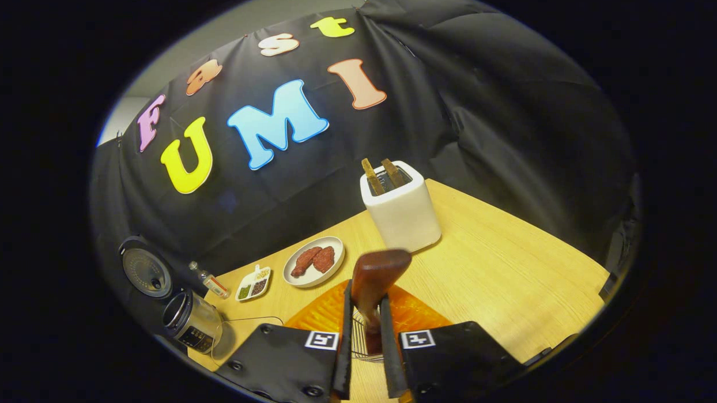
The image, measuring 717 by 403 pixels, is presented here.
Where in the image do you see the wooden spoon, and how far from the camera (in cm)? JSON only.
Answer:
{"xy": [374, 281], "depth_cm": 9.1}

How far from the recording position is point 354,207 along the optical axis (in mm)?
813

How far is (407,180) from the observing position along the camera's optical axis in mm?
335

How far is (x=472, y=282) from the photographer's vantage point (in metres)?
0.221

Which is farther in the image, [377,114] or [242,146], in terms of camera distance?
[377,114]

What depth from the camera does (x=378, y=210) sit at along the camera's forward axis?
0.312m

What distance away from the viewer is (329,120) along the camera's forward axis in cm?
69.1

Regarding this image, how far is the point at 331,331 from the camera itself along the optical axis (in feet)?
0.242

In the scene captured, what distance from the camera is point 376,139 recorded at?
757mm

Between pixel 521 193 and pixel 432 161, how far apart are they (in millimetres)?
457

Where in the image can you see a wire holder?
(358,339)

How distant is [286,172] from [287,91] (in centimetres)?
40.5

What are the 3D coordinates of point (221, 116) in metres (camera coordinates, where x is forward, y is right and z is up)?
(0.567, -0.618, 0.429)

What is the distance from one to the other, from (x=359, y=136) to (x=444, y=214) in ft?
1.680

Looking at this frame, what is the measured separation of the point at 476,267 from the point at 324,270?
33.6cm

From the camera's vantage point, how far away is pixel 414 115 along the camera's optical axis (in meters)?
0.740

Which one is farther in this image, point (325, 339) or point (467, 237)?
point (467, 237)

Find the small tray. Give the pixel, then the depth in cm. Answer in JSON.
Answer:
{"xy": [252, 283], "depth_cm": 49.4}

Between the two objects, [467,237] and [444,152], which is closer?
[467,237]

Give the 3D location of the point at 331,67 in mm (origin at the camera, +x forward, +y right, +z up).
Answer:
(623, -129, 692)
